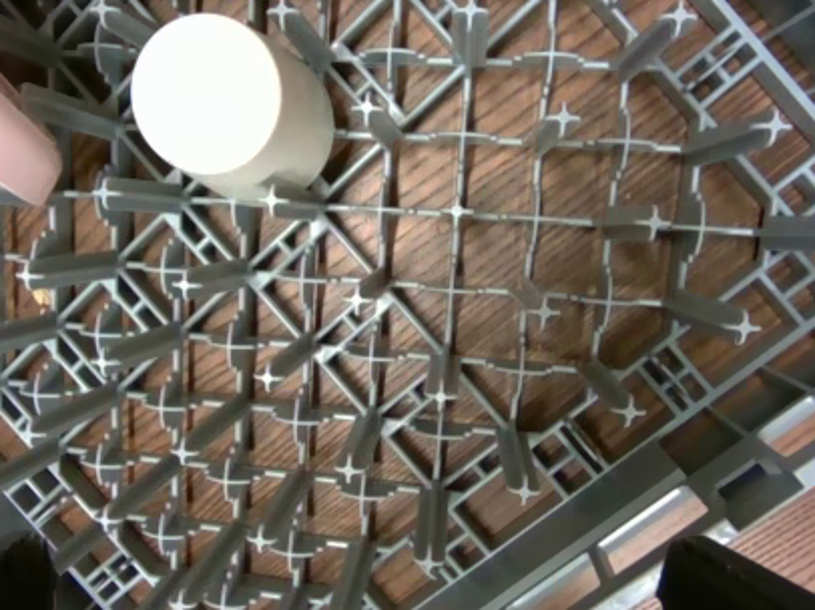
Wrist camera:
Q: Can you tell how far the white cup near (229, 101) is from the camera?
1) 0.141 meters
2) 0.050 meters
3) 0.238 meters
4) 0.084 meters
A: 3)
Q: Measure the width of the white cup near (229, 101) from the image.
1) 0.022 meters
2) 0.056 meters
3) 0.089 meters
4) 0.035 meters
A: 2)
